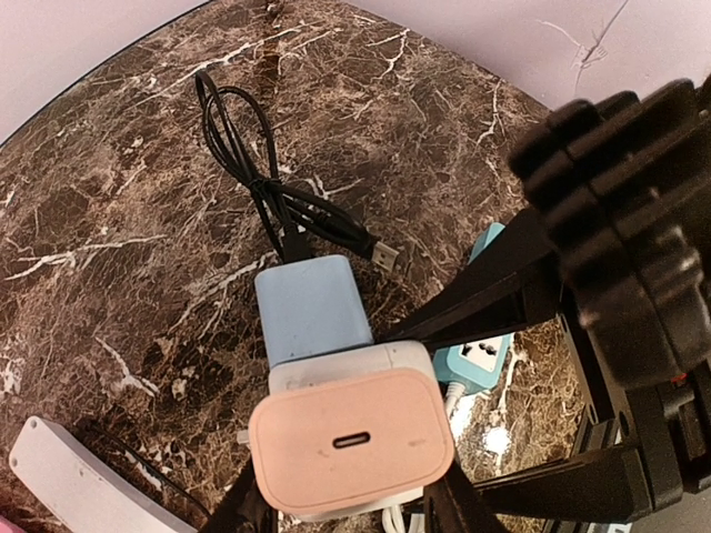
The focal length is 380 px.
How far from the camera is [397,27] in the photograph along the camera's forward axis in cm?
54.0

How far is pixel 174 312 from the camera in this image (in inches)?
11.10

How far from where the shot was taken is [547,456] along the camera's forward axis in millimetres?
283

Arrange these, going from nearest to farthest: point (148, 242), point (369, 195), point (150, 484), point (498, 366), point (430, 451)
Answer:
point (430, 451) → point (150, 484) → point (498, 366) → point (148, 242) → point (369, 195)

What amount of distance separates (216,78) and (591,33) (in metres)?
0.579

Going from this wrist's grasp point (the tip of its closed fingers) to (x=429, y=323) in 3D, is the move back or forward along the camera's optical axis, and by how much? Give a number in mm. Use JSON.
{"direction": "forward", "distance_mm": 42}

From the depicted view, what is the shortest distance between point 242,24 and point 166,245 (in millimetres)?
379

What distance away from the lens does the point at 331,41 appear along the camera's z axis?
483mm

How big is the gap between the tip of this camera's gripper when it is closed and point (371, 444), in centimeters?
2.6

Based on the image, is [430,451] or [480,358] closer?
[430,451]

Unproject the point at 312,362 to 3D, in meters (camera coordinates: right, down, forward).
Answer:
(-0.012, 0.033, 0.130)

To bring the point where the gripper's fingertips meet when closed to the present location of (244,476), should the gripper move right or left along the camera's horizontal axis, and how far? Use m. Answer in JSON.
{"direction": "left", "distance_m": 0.027}

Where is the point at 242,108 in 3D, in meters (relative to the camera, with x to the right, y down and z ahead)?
(-0.116, -0.179, 0.391)

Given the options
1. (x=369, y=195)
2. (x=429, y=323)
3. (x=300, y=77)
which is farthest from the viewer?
(x=300, y=77)

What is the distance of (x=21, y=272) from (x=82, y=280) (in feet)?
0.238

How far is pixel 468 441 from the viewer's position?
28.0 centimetres

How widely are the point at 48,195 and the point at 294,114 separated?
281 mm

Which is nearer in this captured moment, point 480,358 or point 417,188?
point 480,358

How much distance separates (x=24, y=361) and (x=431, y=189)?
0.422m

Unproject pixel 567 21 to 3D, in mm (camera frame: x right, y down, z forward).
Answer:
(358, -400, 456)

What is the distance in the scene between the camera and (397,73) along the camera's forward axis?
0.472m

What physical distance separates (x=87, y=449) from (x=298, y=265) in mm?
221

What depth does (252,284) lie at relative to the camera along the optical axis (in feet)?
1.002

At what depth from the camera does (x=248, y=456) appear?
24.7 cm

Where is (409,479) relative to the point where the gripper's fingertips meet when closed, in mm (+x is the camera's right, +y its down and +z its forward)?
(11, -10, -22)

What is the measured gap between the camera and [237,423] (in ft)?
0.839

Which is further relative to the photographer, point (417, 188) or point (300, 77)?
point (300, 77)
